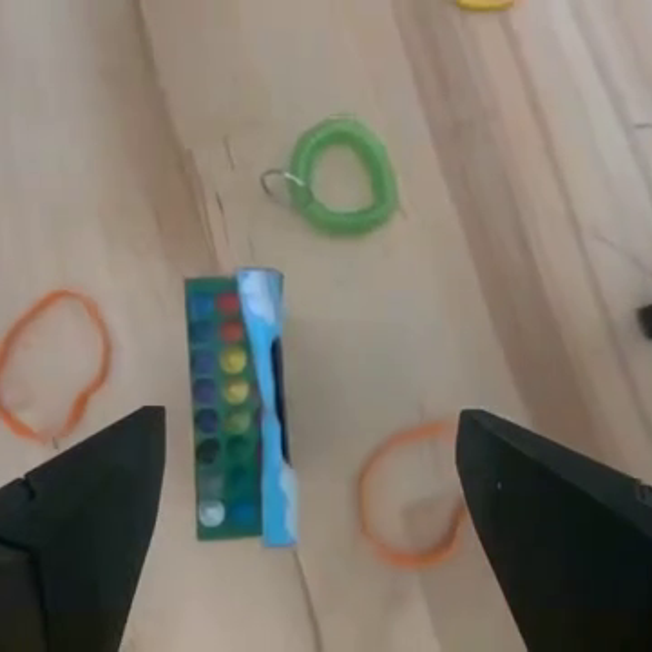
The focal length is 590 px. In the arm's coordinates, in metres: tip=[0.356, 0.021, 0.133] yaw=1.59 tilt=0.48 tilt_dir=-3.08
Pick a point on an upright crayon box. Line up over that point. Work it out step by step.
Upright crayon box: at (234, 408)
Spot straight below the gripper: (298, 413)
Offset right in the picture ≈ -0.020 m
Offset up in the picture ≈ 0.002 m
Picture right, in the arm's axes = (cos(yaw), sin(yaw)) = (cos(1.59), sin(1.59)) = (-0.019, 1.000)
Picture up, in the arm's axes = (-sin(yaw), cos(yaw)) = (-1.000, -0.019)
Move = offset right * picture right + offset up * picture up = -0.020 * (-0.019, 1.000) + 0.002 * (-1.000, -0.019) = (-0.002, -0.020) m
Goal = tip + move = (0.356, 0.021) + (-0.002, -0.020) = (0.354, 0.001) m
Length of the move = sqrt((-0.002)^2 + (-0.020)^2) = 0.02010 m
Lined up already (within 0.02 m)? 0.02010 >= 0.02, so no
